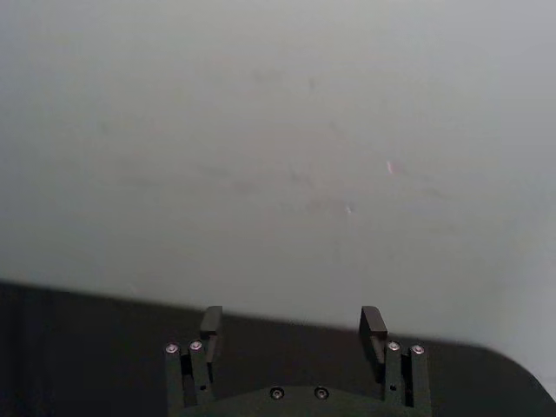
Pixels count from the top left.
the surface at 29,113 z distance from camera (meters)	0.382
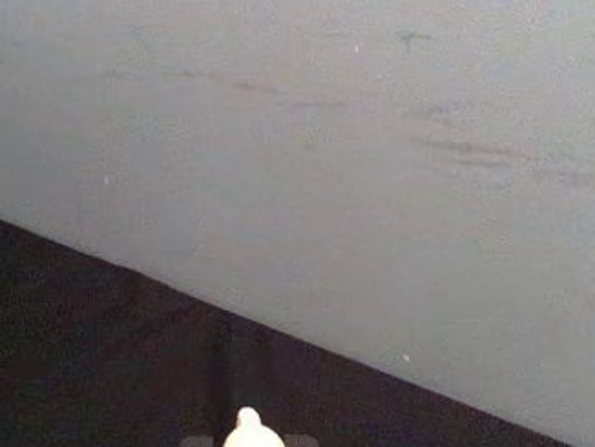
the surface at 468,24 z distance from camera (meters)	0.397
